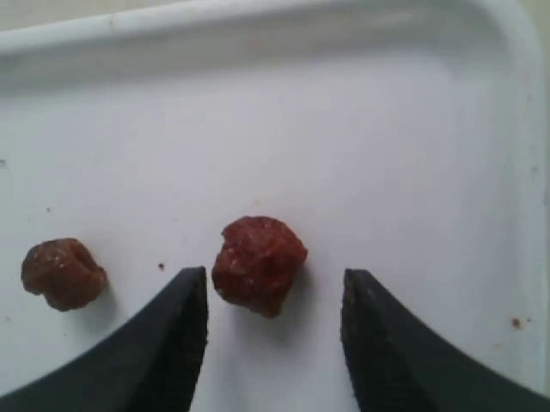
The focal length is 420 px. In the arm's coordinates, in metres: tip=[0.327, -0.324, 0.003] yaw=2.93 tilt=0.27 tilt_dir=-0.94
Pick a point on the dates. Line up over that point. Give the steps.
Dates: pixel (257, 263)
Spot straight below the gripper: (279, 299)
Error right in the image ≈ -0.006 m
Error up in the image ≈ 0.011 m
Image right, in the arm's axes = (cos(yaw), sin(yaw)) = (cos(2.93), sin(2.93)) = (-0.978, 0.210)
Image up, in the arm's axes = (-sin(yaw), cos(yaw)) = (-0.210, -0.978)
Move = error right · image right + error up · image up = -0.006 · (-0.978, 0.210) + 0.011 · (-0.210, -0.978) = (0.004, -0.012) m
Target = tip + move = (0.327, -0.324) + (0.004, -0.012) = (0.331, -0.336) m
Length of the move = √(0.004² + (-0.012)²) = 0.013 m
Lined up already (within 0.02 m)? 0.013 < 0.02, so yes
